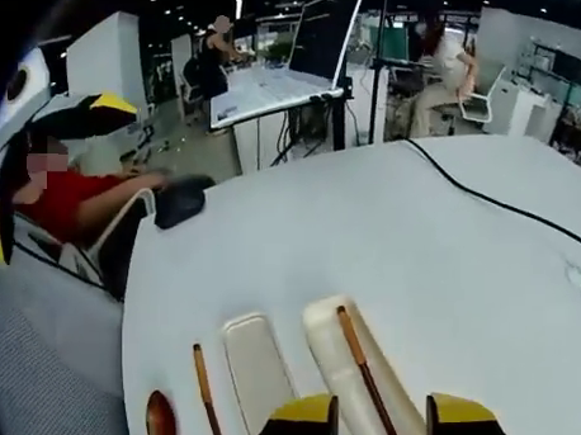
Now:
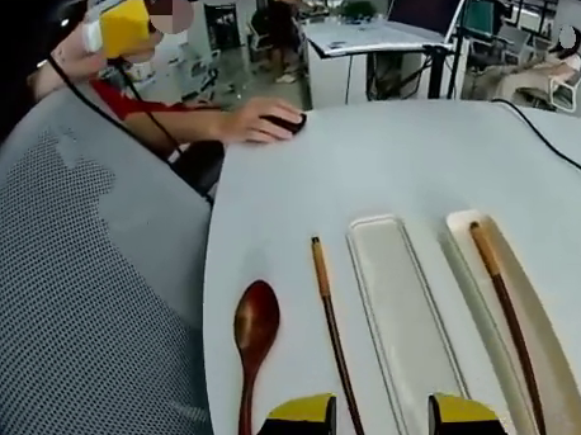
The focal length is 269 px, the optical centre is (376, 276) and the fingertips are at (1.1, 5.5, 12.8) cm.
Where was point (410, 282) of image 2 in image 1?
[278, 379]
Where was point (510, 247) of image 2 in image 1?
[370, 332]
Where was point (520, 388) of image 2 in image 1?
out of view
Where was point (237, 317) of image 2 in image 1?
[147, 421]
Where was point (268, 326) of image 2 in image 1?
[168, 430]
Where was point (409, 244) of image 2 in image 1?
[276, 340]
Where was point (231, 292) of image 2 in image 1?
[142, 397]
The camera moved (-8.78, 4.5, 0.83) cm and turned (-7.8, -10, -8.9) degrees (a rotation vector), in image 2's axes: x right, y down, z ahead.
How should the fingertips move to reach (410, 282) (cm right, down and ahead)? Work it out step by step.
Match in image 1: (278, 379)
Lens distortion: too large to triangulate
Depth by eye ~ 22.6 cm
Right of the camera = (x - centre x) * depth / focal length = (410 - 376) * 22.6 / 269 = 2.9 cm
Down from the camera = (y - centre y) * depth / focal length = (282 - 276) * 22.6 / 269 = 0.5 cm
Offset = (right, down, depth) - fingertips = (2.9, 0.5, 22.6) - (1.1, 5.5, 12.8) = (1.8, -5.0, 9.8) cm
Between the fingers? no
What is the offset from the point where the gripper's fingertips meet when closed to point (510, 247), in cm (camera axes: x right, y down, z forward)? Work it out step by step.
Match in image 1: (370, 332)
Lens distortion: too large to triangulate
Depth by eye ~ 21.7 cm
Right of the camera ~ 11.9 cm
Down from the camera ~ -2.6 cm
Offset = (right, down, depth) - fingertips = (11.9, -2.6, 21.7) - (1.1, 5.5, 12.8) = (10.8, -8.1, 8.9) cm
Between the fingers? no
